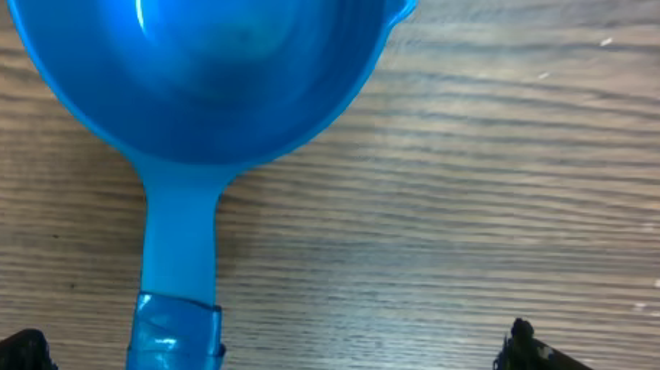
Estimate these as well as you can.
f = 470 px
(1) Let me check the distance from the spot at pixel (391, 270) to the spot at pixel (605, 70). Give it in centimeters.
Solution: The distance is about 9.3 cm.
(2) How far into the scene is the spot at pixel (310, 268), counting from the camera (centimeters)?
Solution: 17.1 cm or so.
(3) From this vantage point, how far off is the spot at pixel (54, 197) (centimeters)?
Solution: I'd say 16.1 cm.
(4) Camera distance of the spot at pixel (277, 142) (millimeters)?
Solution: Depth: 113 mm.
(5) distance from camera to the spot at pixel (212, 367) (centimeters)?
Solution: I'd say 12.7 cm.
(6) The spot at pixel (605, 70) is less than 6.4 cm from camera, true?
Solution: no
